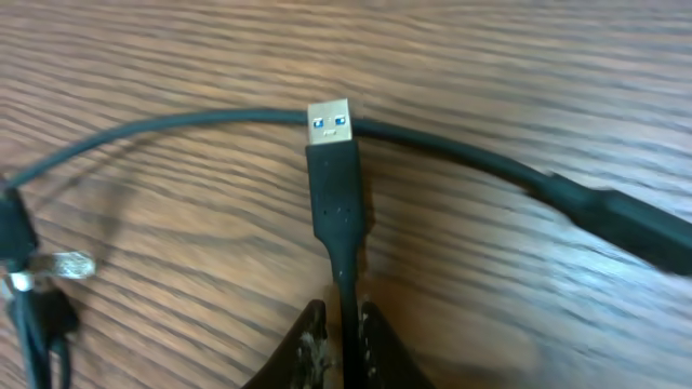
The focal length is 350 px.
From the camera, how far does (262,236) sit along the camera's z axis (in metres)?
0.113

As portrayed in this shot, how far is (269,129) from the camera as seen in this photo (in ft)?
0.382

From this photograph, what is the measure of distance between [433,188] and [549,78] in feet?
0.136

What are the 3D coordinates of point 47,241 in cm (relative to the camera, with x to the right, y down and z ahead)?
(-12.4, 1.9, 14.4)

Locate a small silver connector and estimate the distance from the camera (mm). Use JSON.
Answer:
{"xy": [60, 264], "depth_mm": 125}

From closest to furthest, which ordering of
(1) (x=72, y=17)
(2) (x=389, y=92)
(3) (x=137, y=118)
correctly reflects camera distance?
(2) (x=389, y=92) → (3) (x=137, y=118) → (1) (x=72, y=17)

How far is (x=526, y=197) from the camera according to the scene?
3.51 inches

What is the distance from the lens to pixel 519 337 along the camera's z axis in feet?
0.282

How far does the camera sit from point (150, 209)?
12.9 cm

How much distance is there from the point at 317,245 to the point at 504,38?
79 mm

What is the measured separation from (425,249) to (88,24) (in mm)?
173

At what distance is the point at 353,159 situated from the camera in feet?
0.313

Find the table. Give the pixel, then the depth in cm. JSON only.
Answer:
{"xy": [487, 65], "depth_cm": 9.6}

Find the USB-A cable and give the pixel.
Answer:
(336, 216)

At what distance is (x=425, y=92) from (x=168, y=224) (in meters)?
0.099

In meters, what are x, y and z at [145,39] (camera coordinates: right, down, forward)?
(-0.082, -0.063, 0.141)

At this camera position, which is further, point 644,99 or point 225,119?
point 225,119

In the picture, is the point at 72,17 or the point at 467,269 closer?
the point at 467,269

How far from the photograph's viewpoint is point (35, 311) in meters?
0.119

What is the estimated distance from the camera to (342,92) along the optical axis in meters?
0.110
